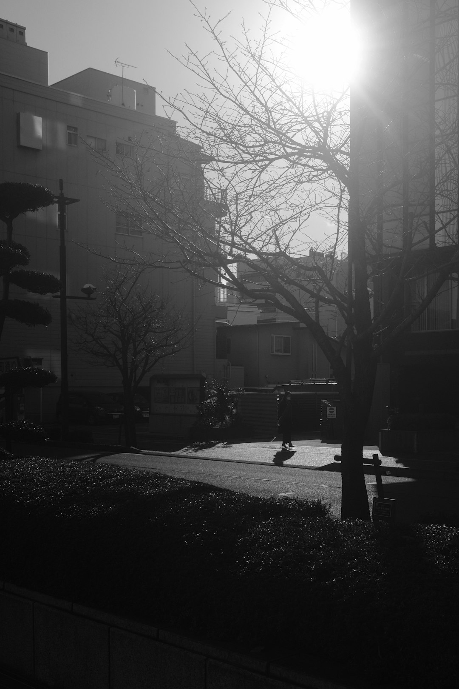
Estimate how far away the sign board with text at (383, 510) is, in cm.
601.6
